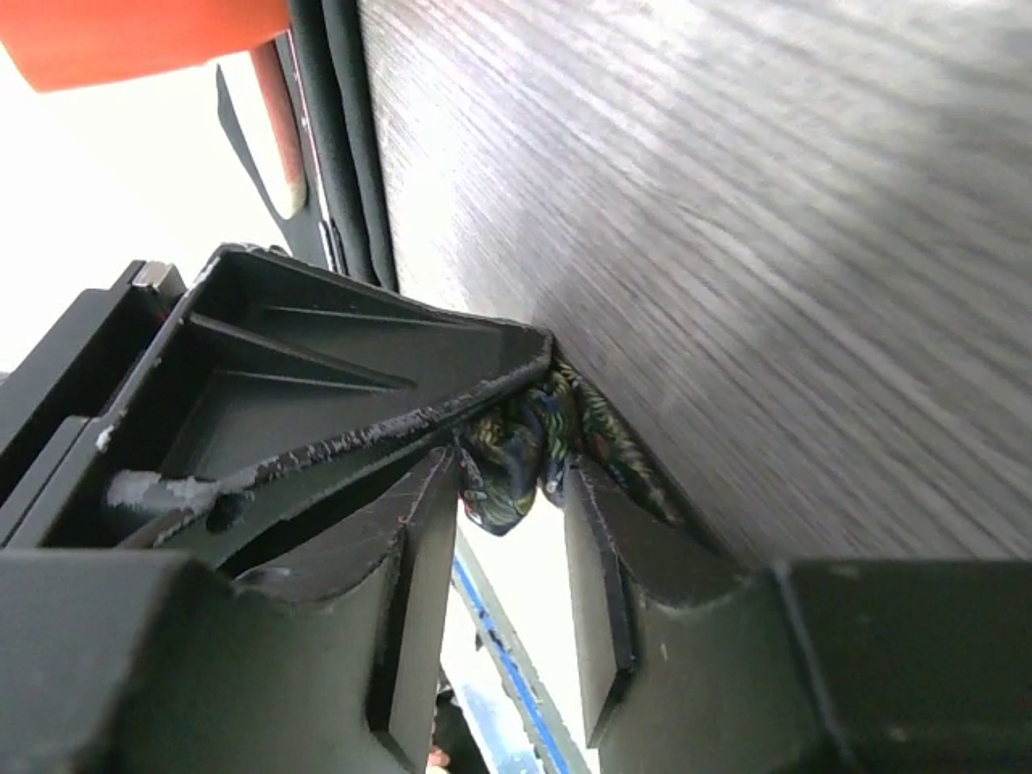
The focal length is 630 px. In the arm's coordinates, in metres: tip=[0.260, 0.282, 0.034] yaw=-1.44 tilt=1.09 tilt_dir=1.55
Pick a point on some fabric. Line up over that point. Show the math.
Fabric: at (518, 447)
Spot straight below the gripper: (506, 462)
Error right in the image: about -0.001 m
Error up in the image: about 0.003 m
Image right, in the arm's axes = (cos(yaw), sin(yaw)) = (cos(-1.44), sin(-1.44)) = (0.130, -0.991)
Image up, in the arm's axes = (-sin(yaw), cos(yaw)) = (0.991, 0.130)
Move = error right * image right + error up * image up = -0.001 * (0.130, -0.991) + 0.003 * (0.991, 0.130) = (0.003, 0.001) m
Target = tip + move = (0.260, 0.282) + (0.003, 0.001) = (0.263, 0.283) m
Length of the move = sqrt(0.003^2 + 0.001^2) = 0.003 m
Already lined up (within 0.02 m)? 0.003 < 0.02, so yes
